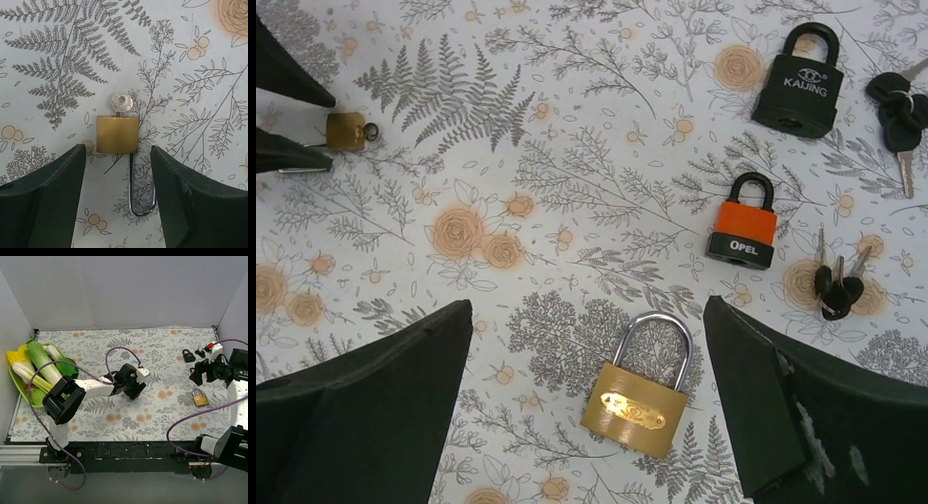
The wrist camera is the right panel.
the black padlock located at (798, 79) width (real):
51 mm
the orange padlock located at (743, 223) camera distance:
299 mm
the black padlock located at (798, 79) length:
90 mm
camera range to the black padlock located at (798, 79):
302 mm
